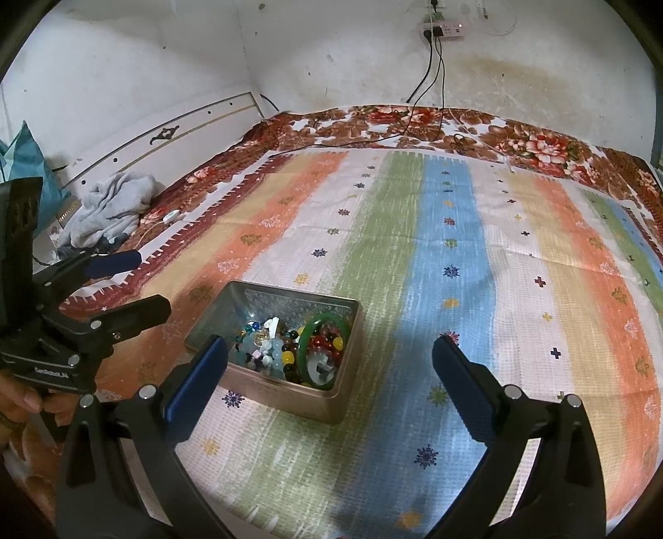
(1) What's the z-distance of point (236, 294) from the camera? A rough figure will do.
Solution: Around 27 cm.
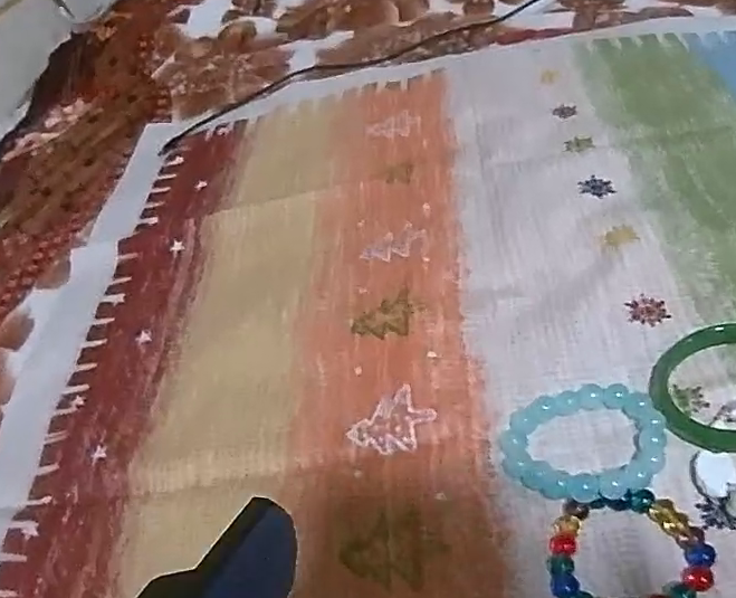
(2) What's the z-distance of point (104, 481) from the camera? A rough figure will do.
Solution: Around 34 cm.
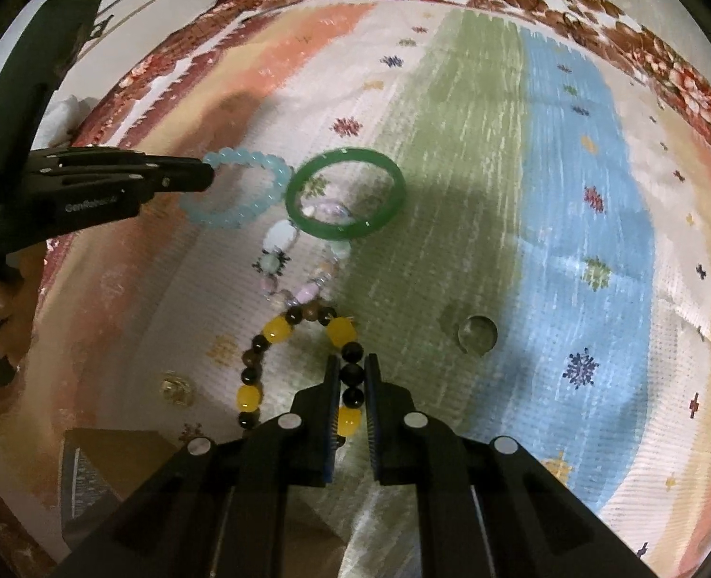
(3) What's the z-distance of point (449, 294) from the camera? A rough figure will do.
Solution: Around 15 cm.
